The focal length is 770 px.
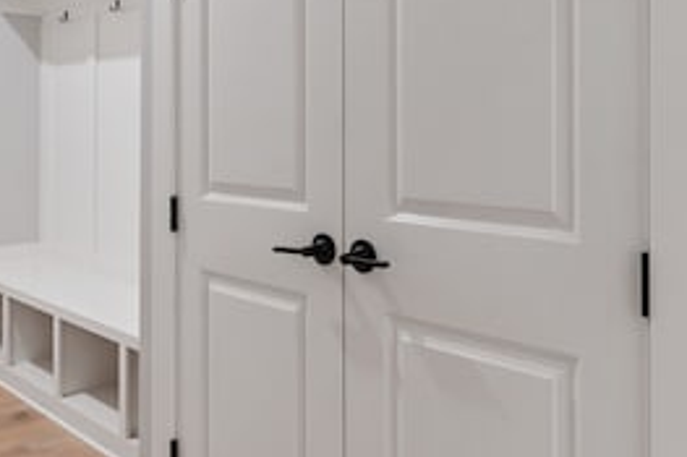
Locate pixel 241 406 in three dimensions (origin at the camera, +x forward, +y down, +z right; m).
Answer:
(1.84, 0.40, -0.24)

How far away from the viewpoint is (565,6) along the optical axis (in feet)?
3.83

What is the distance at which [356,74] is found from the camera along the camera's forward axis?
148cm

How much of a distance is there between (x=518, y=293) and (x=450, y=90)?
14.2 inches

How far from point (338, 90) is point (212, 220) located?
1.70 ft

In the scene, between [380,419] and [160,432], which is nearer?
[380,419]

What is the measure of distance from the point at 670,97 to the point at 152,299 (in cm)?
143

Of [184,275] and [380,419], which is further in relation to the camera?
[184,275]

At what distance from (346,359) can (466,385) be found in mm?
290

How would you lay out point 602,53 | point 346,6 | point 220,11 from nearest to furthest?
point 602,53 → point 346,6 → point 220,11

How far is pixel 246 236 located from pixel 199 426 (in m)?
0.52

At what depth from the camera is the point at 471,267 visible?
4.41ft

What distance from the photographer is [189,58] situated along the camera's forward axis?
1.88 m

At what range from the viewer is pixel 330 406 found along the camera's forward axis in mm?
1626

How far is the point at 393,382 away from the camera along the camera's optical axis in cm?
151

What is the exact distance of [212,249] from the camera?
1871 mm

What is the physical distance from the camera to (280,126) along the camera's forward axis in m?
1.66

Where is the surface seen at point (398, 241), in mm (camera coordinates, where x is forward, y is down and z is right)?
(1460, 17, 99)

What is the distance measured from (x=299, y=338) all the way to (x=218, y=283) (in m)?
0.30

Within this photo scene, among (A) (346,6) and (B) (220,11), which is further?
(B) (220,11)

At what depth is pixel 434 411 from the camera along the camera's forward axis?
1.44 meters

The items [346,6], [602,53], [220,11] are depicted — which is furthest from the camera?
[220,11]

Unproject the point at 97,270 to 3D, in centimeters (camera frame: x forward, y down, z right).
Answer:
(356, 18, -113)
